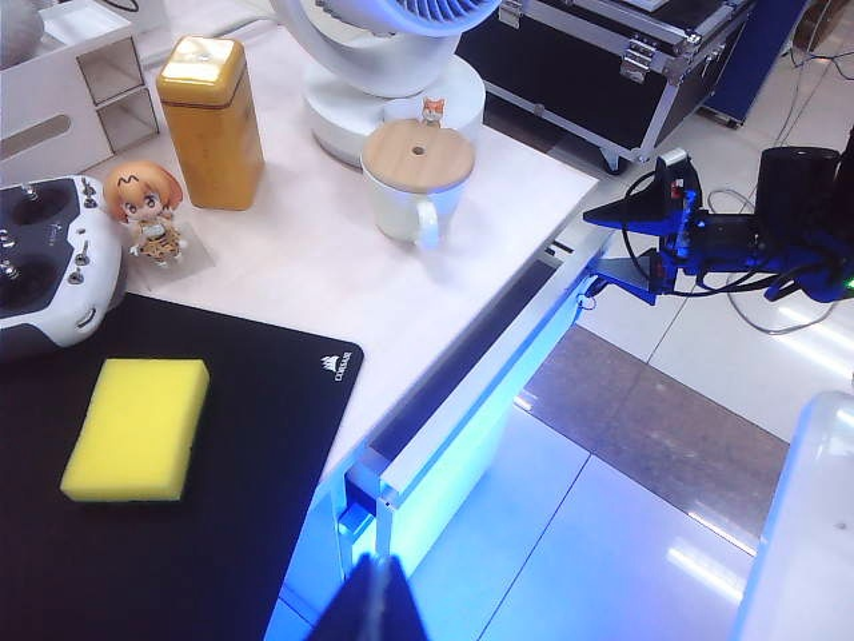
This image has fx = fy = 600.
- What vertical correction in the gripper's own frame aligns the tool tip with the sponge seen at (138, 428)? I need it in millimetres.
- The gripper's vertical error to the sponge seen at (138, 428), expressed in its own frame, is 182 millimetres down.
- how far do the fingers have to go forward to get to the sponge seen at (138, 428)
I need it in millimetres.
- About 258 millimetres along the axis.
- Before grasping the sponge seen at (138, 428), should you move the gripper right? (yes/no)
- No.
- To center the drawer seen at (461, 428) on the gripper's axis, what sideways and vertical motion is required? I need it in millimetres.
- Move the gripper 25 millimetres to the right and 239 millimetres down.
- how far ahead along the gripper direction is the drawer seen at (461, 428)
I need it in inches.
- About 13.0 inches, forward only.
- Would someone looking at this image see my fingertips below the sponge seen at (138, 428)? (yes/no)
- Yes.
